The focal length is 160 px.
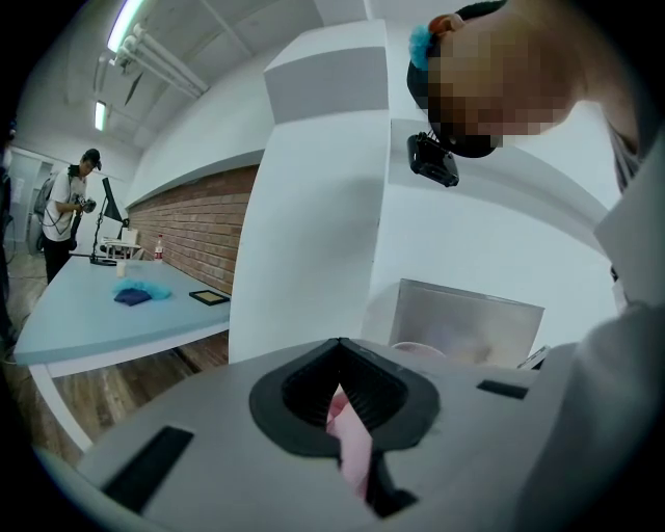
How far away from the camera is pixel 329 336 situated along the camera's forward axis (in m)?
0.341

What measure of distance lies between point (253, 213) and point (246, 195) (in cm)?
38.0

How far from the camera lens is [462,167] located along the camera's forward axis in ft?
1.402

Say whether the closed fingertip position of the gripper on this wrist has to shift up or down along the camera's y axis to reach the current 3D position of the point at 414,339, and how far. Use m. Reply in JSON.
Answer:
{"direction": "down", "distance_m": 0.085}

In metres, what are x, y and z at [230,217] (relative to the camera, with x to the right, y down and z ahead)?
(-0.550, -0.245, 0.727)

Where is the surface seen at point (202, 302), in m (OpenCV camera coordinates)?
(-0.523, 0.156, 0.506)

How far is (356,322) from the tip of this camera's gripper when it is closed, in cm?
23.1

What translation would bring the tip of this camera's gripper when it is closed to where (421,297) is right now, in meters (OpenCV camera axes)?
(0.146, 0.006, 0.142)

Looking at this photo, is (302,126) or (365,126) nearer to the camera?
(365,126)

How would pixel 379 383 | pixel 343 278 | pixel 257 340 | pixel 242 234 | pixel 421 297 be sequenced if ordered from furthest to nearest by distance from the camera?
pixel 242 234, pixel 257 340, pixel 343 278, pixel 421 297, pixel 379 383

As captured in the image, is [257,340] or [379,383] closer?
[379,383]

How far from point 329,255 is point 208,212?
938 mm

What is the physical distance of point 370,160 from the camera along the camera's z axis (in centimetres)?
33.8

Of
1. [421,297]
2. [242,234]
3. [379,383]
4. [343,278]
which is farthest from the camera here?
[242,234]

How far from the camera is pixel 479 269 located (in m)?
0.410

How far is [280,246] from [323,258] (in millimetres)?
126

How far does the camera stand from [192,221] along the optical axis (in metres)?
0.847

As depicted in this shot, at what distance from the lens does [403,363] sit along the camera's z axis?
0.232 feet

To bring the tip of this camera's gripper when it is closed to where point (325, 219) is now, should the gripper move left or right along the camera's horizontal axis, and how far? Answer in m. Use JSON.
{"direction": "left", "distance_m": 0.027}

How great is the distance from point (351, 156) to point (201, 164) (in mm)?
934

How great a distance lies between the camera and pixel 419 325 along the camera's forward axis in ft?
0.822

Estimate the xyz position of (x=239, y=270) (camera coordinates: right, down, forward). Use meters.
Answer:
(-0.285, 0.021, 0.433)

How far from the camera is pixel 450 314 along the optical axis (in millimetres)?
232

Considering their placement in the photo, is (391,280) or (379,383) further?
(391,280)

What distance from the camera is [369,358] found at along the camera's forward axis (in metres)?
0.077

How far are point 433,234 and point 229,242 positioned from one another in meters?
0.904

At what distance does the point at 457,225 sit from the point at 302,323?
56.4 cm
